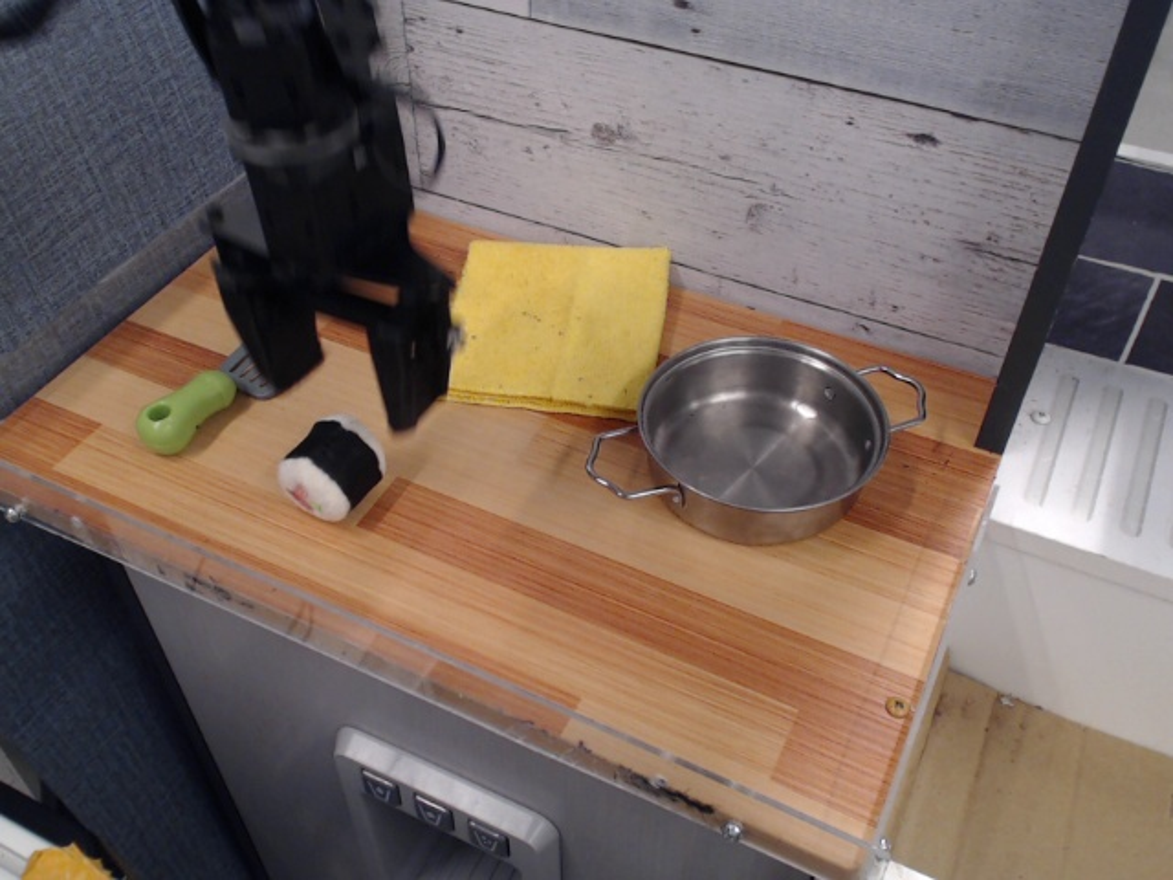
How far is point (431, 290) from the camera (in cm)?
35.1
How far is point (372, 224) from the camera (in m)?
0.37
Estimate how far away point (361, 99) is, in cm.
35.4
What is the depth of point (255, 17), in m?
0.32
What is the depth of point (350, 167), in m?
0.35
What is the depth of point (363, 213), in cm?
36.5
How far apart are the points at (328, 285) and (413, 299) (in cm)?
3.9
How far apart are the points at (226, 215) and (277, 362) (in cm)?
5.6
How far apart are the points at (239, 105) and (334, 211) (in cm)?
4.2
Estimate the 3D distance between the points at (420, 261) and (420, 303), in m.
0.01
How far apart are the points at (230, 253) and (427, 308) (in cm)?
8.2
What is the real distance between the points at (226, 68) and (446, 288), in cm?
9.0
